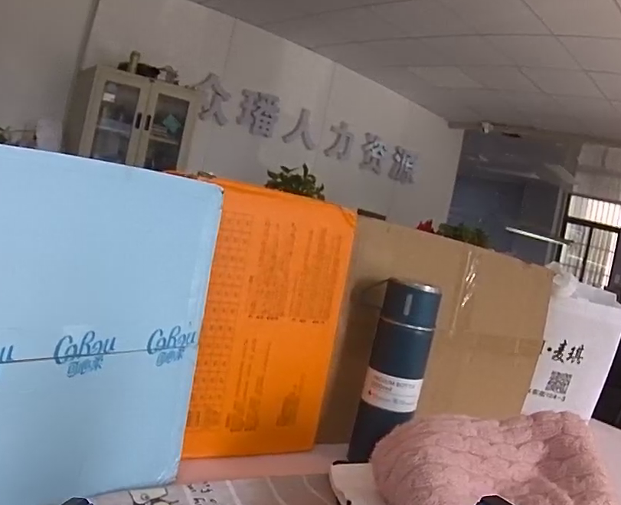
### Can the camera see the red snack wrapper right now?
nope

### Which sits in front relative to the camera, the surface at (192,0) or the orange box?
the orange box

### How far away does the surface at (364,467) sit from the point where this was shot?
53.2 centimeters

